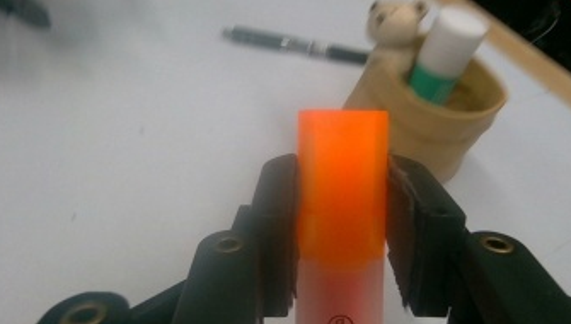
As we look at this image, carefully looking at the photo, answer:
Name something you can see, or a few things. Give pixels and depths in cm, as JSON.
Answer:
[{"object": "glue stick", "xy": [447, 50], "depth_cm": 17.8}, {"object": "orange highlighter", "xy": [341, 183], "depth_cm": 8.4}]

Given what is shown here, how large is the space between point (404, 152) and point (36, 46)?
10.95 inches

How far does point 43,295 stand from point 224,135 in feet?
0.43

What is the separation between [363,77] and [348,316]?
0.16 metres

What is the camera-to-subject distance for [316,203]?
8.5cm

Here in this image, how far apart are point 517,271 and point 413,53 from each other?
163 millimetres

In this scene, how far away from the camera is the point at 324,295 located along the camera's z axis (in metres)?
0.09

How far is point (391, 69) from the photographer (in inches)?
7.64

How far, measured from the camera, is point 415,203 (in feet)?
0.24

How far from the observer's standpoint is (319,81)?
307 mm

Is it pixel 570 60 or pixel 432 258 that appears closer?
pixel 432 258

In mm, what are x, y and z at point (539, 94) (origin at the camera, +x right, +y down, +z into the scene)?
(243, -65, 338)

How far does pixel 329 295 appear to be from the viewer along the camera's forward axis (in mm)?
85

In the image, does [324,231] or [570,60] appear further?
[570,60]

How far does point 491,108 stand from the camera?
0.586 feet

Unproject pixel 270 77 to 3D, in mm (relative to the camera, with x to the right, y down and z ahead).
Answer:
(-12, -68, 302)

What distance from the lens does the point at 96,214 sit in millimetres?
205

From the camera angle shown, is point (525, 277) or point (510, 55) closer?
point (525, 277)
